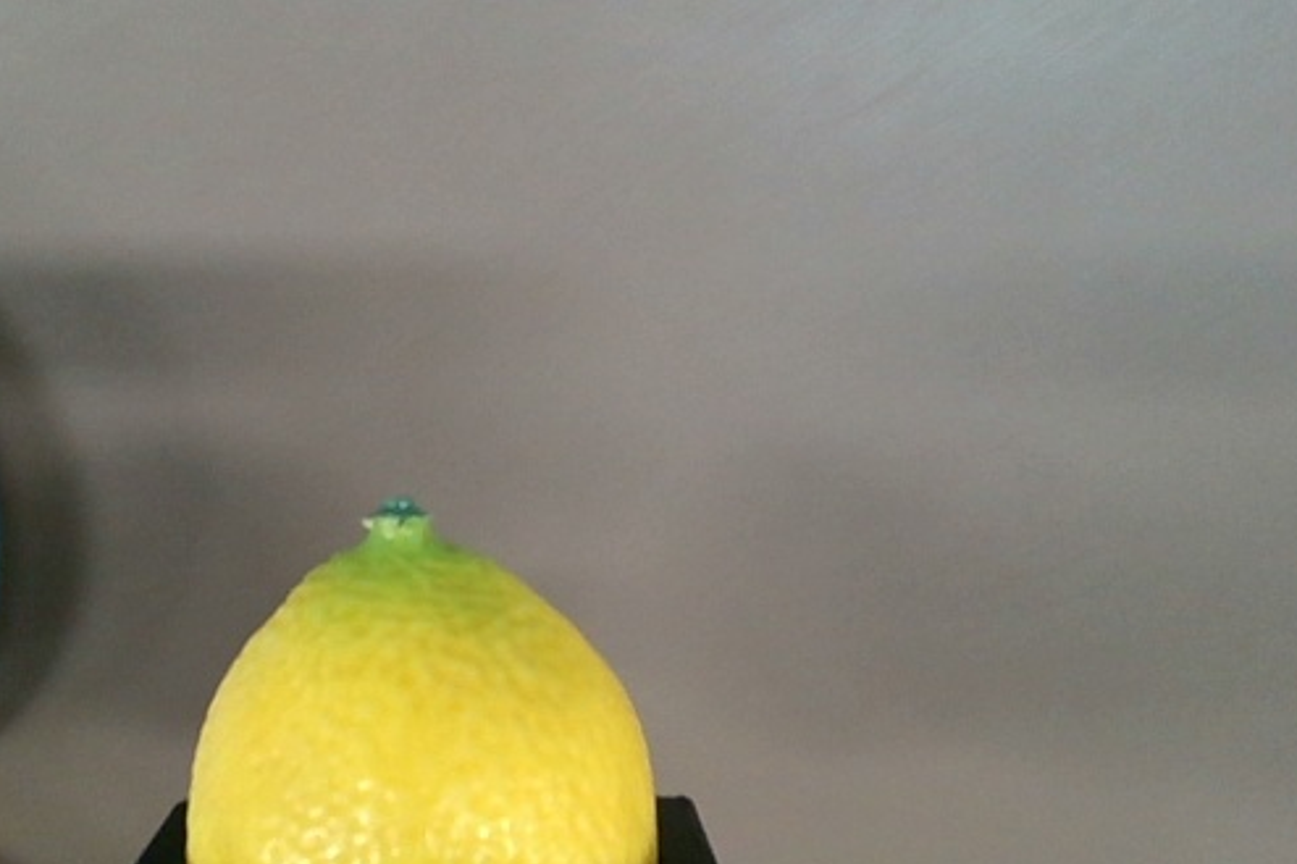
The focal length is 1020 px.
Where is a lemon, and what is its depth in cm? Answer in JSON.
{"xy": [424, 794], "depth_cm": 11.0}
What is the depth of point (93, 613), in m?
0.29
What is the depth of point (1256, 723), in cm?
28.5
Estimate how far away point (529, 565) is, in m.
0.28
